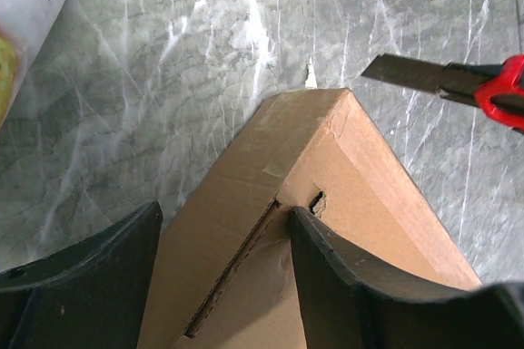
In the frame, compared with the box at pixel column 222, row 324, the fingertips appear higher.
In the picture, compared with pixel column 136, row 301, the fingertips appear higher.
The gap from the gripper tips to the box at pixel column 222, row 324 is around 4 centimeters.
